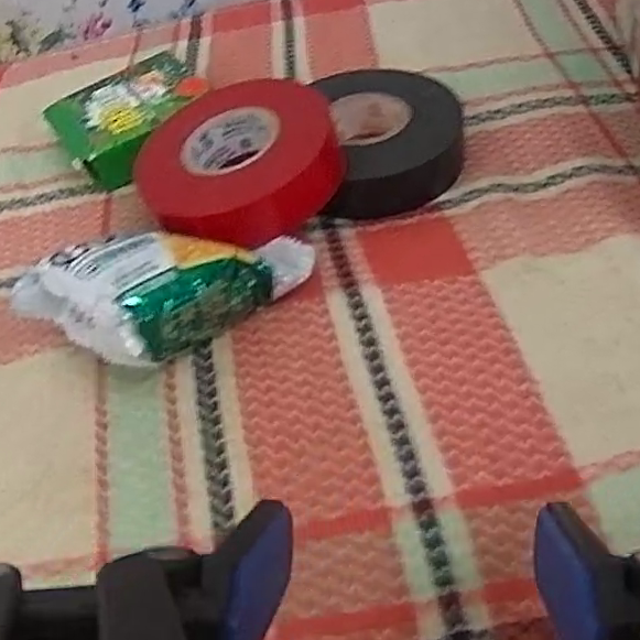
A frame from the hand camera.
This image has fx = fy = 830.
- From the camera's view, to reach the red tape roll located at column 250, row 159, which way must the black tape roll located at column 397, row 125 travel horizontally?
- left
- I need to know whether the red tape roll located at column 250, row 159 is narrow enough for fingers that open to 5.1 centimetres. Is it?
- nope
